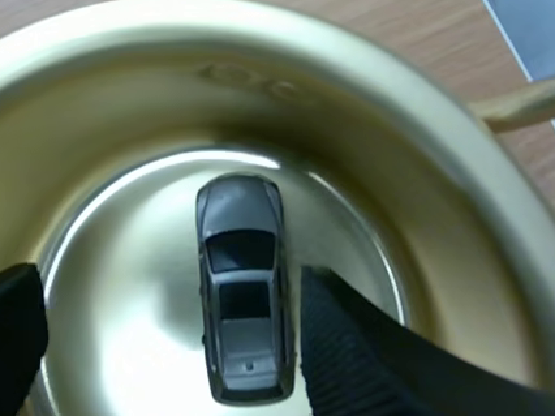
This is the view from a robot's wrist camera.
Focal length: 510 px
| the car length | 6.1cm |
| the car breadth | 2.3cm |
| the car distance to camera | 13.0cm |
